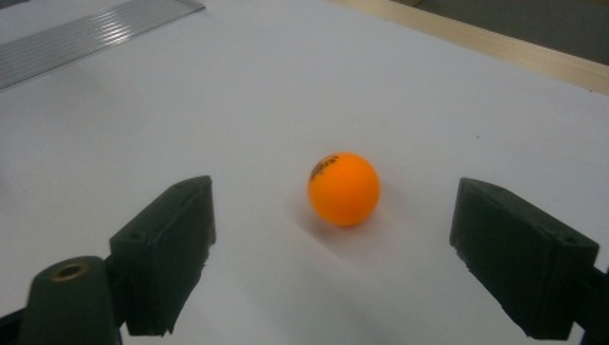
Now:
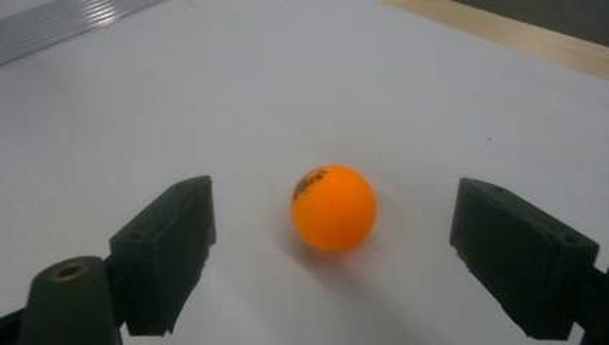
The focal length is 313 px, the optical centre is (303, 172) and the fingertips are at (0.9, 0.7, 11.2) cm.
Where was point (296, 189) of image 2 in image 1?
[313, 171]
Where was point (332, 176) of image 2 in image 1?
[344, 161]
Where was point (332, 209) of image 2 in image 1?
[344, 187]
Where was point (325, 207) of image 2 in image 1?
[338, 186]
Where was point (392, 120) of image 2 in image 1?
[393, 121]
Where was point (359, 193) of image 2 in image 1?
[366, 176]
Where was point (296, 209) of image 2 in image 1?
[312, 188]
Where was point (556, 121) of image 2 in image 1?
[546, 126]
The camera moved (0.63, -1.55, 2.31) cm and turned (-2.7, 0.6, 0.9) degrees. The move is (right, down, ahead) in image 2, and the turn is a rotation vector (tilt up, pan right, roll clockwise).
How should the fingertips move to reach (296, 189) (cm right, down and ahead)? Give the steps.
In image 1: (313, 171)
Lens distortion: small
Without the rotation = (313, 171) rotated by (2.7, -0.6, -0.9) degrees = (310, 156)
Parallax in y = 156 - 189 = -33 px
Pixels from centre = 156 - 172 = -16 px
Depth = (focal length * move down - pixels from centre * move ahead) / parallax = (313 * (-1.55) - (-16) * 2.31) / (-33) = (-485.15 - (-36.96)) / (-33) = -448.19 / (-33) = 13.6 cm
Right of the camera = (x - centre x) * depth / focal length = (296 - 303) * 13.6 / 313 = -0.3 cm
Down from the camera = (y - centre y) * depth / focal length = (189 - 172) * 13.6 / 313 = 0.7 cm
From the fingertips = (right, down, depth) - fingertips = (-0.3, 0.7, 13.6) - (0.9, 0.7, 11.2) = (-1.2, 0.0, 2.4) cm
Is that point where the fingertips would close? no
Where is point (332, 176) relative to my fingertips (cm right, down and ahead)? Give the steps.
In image 1: (344, 161)
Lens distortion: small
Without the rotation = (344, 161) rotated by (2.7, -0.6, -0.9) degrees = (340, 146)
Parallax in y = 146 - 176 = -30 px
Pixels from centre = 146 - 172 = -26 px
Depth = (focal length * move down - pixels from centre * move ahead) / parallax = (313 * (-1.55) - (-26) * 2.31) / (-30) = (-485.15 - (-60.06)) / (-30) = -425.09 / (-30) = 14.2 cm
Right of the camera = (x - centre x) * depth / focal length = (332 - 303) * 14.2 / 313 = 1.3 cm
Down from the camera = (y - centre y) * depth / focal length = (176 - 172) * 14.2 / 313 = 0.2 cm
From the fingertips = (right, down, depth) - fingertips = (1.3, 0.2, 14.2) - (0.9, 0.7, 11.2) = (0.4, -0.5, 3.0) cm
Is that point where the fingertips would close? no
